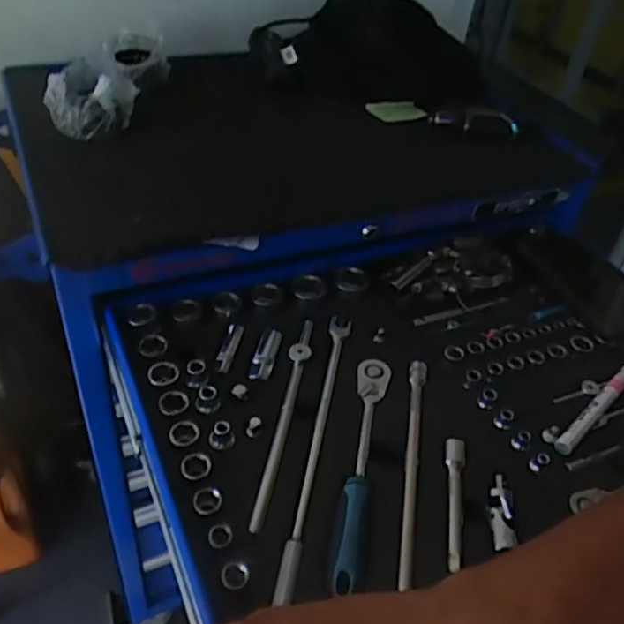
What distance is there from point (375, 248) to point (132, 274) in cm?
27.5

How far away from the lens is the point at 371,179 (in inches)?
43.34

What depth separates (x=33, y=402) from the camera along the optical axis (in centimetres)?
120.4

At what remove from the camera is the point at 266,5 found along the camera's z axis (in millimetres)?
1084

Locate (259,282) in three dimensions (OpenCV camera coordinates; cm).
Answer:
(-5.7, -3.2, 66.6)

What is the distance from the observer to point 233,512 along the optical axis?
468 millimetres

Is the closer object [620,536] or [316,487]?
[620,536]

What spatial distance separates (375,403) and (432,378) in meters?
0.070

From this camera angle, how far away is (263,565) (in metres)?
0.443

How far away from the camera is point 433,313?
0.678 m

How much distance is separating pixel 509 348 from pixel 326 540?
28.9 centimetres

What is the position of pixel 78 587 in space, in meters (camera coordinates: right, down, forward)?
(-0.475, 0.560, 1.239)

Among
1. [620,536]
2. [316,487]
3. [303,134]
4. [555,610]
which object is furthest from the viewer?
[303,134]

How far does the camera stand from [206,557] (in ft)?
1.421

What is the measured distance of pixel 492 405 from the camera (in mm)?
577

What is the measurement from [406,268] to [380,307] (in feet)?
0.255

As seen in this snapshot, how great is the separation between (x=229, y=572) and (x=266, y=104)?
80.6 cm

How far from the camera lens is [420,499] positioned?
50.8 centimetres

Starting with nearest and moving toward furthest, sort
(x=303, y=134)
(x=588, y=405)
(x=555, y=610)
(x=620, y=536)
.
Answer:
1. (x=555, y=610)
2. (x=620, y=536)
3. (x=588, y=405)
4. (x=303, y=134)

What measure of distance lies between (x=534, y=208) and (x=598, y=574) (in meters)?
0.586

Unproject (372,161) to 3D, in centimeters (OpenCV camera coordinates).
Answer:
(10.2, -25.4, 103.3)

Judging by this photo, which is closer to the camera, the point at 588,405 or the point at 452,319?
the point at 588,405

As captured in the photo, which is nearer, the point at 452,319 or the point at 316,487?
the point at 316,487
